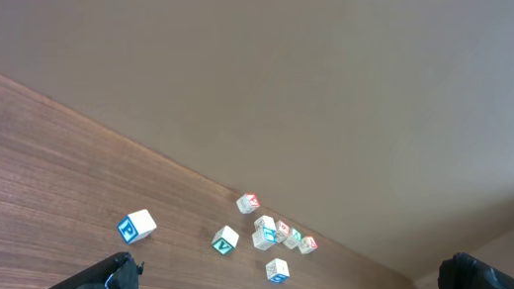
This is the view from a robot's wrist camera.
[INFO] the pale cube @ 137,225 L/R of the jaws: Left.
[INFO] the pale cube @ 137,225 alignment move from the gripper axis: 20.2 centimetres left; 18.8 centimetres down.
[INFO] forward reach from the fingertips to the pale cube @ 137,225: 25.6 centimetres.
